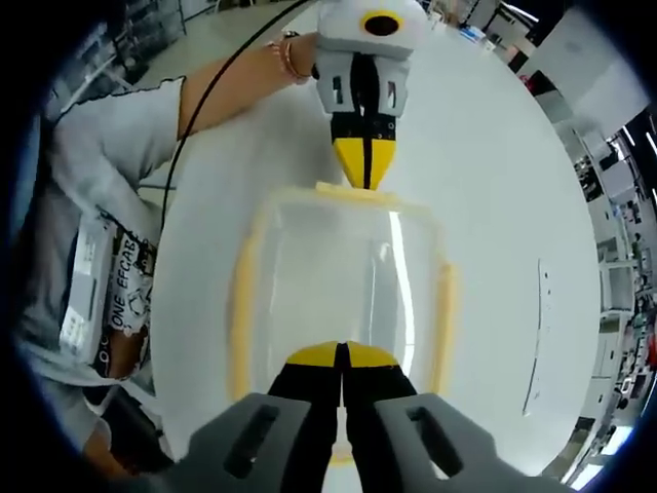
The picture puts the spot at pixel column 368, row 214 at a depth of 230 mm.
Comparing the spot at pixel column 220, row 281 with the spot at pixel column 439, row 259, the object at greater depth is the spot at pixel column 439, row 259.
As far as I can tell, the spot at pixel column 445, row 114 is 306 mm from the camera.
